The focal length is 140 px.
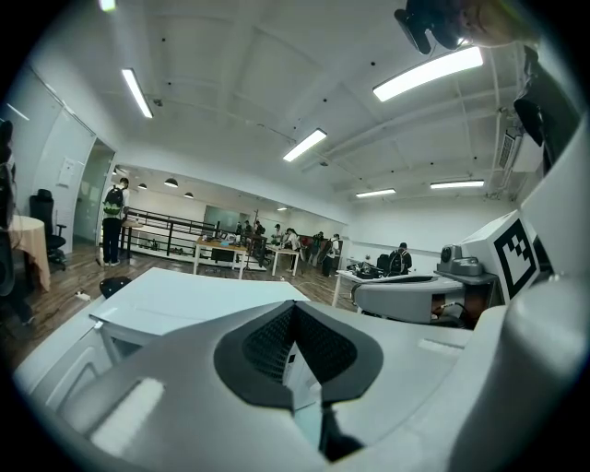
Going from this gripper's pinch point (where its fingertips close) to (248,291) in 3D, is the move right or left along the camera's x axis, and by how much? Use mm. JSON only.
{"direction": "left", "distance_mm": 126}

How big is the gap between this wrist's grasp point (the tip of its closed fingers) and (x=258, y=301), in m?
0.222

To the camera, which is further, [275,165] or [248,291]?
[275,165]

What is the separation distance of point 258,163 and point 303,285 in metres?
3.480

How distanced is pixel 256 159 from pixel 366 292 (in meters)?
4.153

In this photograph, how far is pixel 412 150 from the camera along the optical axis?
7.051ft

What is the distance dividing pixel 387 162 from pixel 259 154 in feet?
11.067

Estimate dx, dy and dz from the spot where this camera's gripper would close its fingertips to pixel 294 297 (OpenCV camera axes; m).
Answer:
(-0.009, 0.119, 0.246)

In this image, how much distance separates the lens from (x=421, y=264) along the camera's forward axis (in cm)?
313.8

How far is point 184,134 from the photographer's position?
2.436 metres

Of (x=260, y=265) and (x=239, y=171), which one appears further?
(x=260, y=265)

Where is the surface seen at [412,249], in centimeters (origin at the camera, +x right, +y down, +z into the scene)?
(353.0, 47.2, 342.5)

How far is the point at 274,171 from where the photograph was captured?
3.834 metres

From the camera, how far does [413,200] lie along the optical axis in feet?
11.774

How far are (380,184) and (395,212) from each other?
109.3 cm

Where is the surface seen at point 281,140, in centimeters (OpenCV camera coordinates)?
(-33.6, -236.7, 312.8)

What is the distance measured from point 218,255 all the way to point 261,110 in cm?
350.1

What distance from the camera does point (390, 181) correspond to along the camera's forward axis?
349.5 centimetres

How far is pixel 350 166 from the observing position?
3471 millimetres

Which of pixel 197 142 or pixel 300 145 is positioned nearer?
pixel 300 145

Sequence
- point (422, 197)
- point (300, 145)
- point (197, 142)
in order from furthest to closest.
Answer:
point (422, 197), point (197, 142), point (300, 145)

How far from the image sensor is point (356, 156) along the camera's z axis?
301.1 centimetres

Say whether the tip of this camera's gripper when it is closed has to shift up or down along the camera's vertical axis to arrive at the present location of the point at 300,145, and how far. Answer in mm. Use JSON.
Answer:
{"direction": "up", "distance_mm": 1637}

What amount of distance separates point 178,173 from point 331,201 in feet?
15.769

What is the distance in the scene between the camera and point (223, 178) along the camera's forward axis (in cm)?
318.9

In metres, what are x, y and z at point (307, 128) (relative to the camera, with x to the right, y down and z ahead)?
(0.274, -2.296, 2.597)

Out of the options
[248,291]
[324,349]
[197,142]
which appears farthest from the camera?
[197,142]
